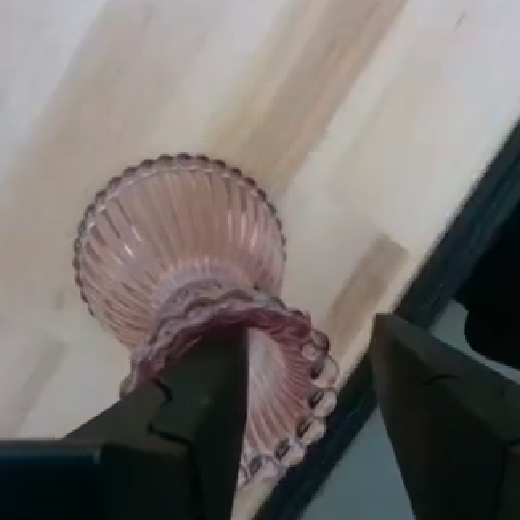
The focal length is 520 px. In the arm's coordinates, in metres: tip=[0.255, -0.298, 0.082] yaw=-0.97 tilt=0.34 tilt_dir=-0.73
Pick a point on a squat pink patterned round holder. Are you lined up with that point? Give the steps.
Squat pink patterned round holder: at (180, 244)
Going straight down, the gripper lands at: (198, 221)
Gap right in the picture ≈ -0.018 m
Gap up in the picture ≈ 0.006 m, ignoring height (the point only appears below the landing spot because of the viewpoint)
Picture right, in the arm's axes = (cos(yaw), sin(yaw)) = (cos(-0.97), sin(-0.97)) = (0.565, -0.825)
Picture up, in the arm's axes = (-sin(yaw), cos(yaw)) = (0.825, 0.565)
Move = gap right × picture right + gap up × picture up = -0.018 × (0.565, -0.825) + 0.006 × (0.825, 0.565) = (-0.005, 0.018) m
Goal = tip + move = (0.255, -0.298) + (-0.005, 0.018) = (0.250, -0.280) m
Distance to move = √((-0.005)² + 0.018²) = 0.019 m
Lined up (within 0.02 m)? 0.019 < 0.02, so yes
